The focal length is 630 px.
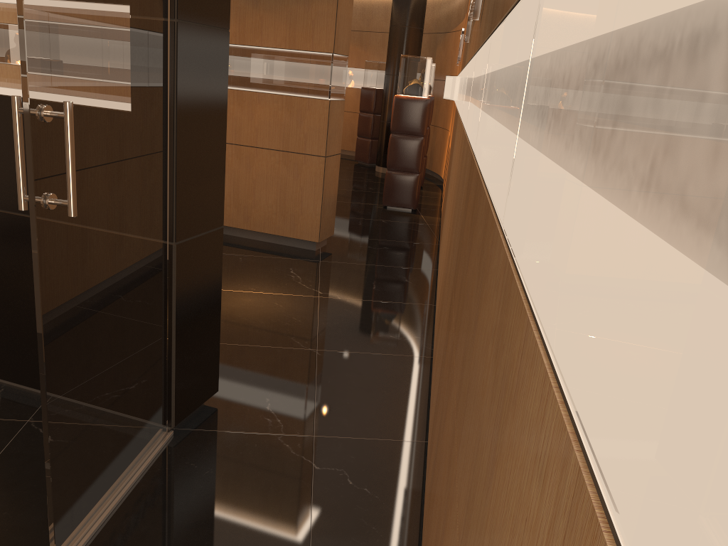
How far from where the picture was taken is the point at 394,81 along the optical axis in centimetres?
1139

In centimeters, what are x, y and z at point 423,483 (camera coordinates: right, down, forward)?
(26, 93, 277)

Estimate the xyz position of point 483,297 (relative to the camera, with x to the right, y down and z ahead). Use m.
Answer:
(0.22, 0.05, 1.18)

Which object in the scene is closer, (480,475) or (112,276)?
(480,475)

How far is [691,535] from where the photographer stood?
26 cm

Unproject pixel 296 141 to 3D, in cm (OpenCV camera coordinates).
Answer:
(-64, -124, 594)

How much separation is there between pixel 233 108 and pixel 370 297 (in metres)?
2.42

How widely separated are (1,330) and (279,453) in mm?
1503

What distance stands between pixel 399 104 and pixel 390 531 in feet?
21.5

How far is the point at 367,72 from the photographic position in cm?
1239

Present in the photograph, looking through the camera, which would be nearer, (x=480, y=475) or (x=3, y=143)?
(x=480, y=475)

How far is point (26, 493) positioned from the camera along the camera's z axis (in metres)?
2.46

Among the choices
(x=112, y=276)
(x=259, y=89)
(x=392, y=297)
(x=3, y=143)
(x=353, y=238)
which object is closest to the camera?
(x=112, y=276)

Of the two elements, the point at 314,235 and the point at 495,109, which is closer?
the point at 495,109

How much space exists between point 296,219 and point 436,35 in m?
7.19

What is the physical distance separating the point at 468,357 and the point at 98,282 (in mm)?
1370

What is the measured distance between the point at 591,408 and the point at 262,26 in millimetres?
5932

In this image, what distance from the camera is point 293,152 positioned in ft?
19.6

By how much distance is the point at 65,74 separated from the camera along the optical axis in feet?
5.85

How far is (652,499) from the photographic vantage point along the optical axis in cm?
30

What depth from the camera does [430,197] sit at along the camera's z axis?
9768 mm

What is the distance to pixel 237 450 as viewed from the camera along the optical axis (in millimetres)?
2876

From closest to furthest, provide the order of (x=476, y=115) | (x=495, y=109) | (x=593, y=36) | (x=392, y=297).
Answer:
(x=593, y=36), (x=495, y=109), (x=476, y=115), (x=392, y=297)
